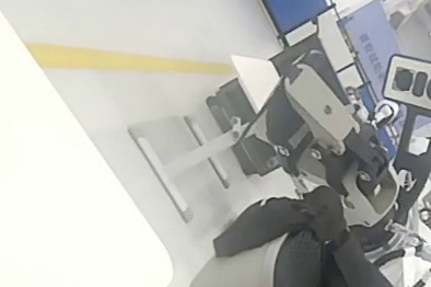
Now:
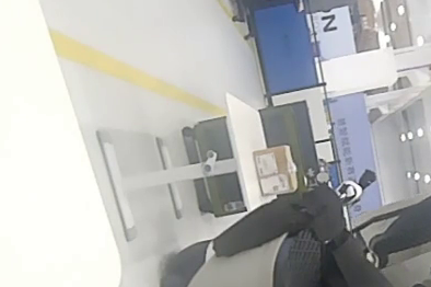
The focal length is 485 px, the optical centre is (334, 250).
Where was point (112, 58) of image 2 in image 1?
[122, 53]
